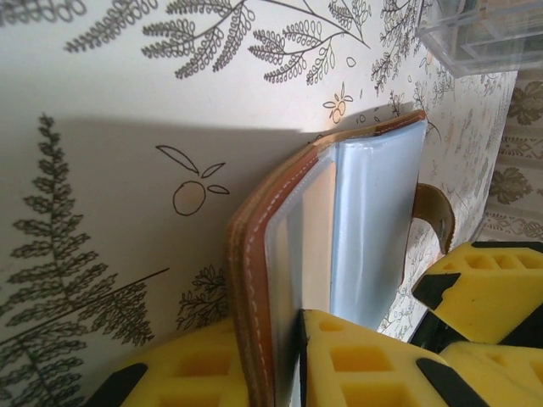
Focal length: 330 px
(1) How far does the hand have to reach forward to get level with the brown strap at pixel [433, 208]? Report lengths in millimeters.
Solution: ~87 millimeters
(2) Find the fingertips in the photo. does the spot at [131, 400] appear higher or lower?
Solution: lower
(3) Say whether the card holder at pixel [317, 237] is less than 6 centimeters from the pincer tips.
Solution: yep
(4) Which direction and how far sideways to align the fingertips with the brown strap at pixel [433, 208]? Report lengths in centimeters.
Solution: right by 8 centimeters
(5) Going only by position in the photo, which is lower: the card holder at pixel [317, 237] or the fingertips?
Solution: the fingertips
